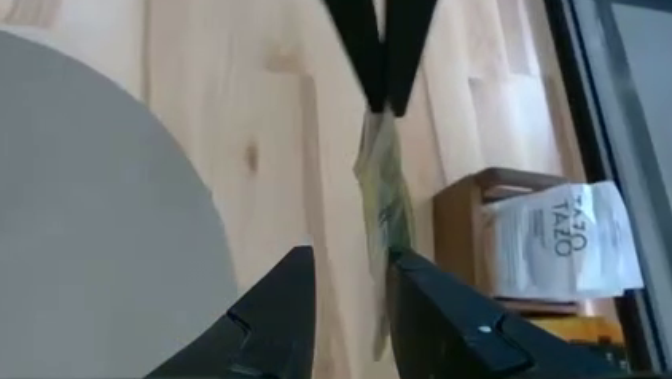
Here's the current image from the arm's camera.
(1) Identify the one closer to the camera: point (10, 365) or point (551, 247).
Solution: It's point (10, 365).
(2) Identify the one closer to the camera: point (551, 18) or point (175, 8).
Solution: It's point (175, 8).
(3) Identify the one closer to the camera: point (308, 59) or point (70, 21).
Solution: It's point (70, 21).
